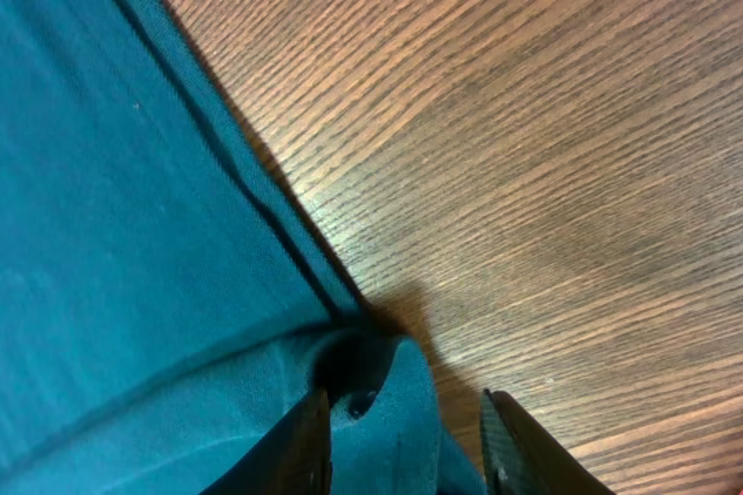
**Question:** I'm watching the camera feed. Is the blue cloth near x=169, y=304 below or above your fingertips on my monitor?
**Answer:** above

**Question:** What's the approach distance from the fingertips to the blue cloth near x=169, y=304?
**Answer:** 8.7 cm

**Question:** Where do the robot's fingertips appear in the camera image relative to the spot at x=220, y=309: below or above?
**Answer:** below

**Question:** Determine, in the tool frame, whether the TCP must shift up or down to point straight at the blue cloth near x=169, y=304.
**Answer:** down

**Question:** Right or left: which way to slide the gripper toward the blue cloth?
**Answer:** left

